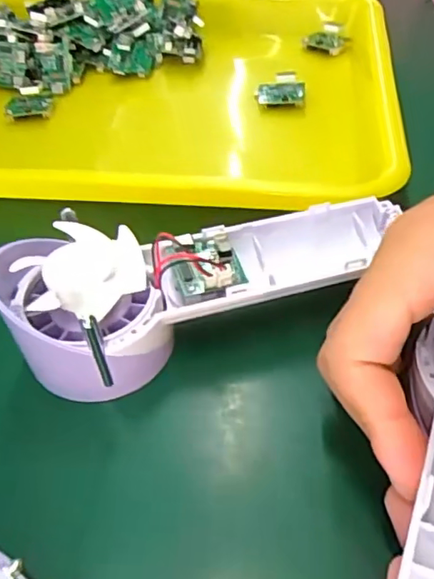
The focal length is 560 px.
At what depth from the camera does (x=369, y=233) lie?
0.260m

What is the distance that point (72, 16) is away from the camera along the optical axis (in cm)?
40.6

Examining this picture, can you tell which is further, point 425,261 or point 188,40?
point 188,40

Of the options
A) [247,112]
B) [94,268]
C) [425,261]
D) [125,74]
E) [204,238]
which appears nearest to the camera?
[425,261]

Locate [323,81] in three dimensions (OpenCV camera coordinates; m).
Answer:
(0.077, -0.149, 0.403)

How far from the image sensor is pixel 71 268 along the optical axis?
214 mm

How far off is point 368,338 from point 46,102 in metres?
0.294

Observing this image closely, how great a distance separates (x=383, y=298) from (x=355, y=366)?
0.88 inches

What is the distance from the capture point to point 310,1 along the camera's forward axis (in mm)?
434

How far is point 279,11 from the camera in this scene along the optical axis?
439 mm

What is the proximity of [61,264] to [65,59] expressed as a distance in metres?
0.226

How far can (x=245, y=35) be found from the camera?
447 mm

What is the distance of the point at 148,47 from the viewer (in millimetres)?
406

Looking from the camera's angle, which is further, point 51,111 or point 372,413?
point 51,111

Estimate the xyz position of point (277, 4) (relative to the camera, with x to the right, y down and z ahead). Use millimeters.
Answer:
(47, -220, 436)

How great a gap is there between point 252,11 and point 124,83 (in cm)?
12.4

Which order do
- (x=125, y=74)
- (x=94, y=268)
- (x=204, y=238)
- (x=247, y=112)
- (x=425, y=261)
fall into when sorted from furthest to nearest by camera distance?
(x=125, y=74)
(x=247, y=112)
(x=204, y=238)
(x=94, y=268)
(x=425, y=261)

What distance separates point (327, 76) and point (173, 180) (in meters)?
0.188

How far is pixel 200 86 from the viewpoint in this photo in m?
0.405

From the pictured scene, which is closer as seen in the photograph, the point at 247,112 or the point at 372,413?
the point at 372,413

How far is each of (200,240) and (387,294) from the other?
0.105m

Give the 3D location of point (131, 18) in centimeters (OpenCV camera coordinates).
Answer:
(-5.9, -18.9, 39.6)

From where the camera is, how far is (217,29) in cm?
44.3
